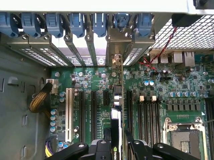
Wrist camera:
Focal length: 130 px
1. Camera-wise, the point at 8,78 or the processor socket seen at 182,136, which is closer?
The point at 8,78
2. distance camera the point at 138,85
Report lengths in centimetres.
23.5 cm
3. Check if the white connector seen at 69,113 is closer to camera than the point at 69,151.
No
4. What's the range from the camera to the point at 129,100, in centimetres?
22.7 cm
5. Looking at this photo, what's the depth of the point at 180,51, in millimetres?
212 mm
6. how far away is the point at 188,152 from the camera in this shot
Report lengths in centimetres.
22.4 cm
